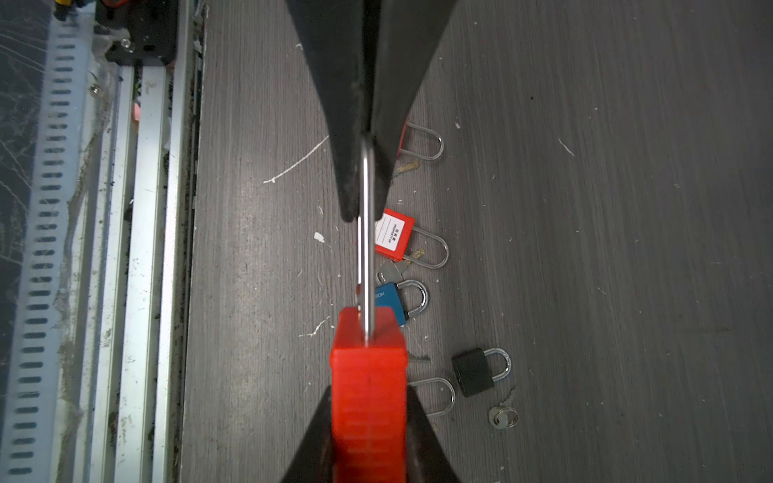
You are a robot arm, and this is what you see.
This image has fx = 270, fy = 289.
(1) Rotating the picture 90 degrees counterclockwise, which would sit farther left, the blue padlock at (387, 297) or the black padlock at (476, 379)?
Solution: the blue padlock
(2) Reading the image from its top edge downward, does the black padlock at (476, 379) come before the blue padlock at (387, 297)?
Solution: no
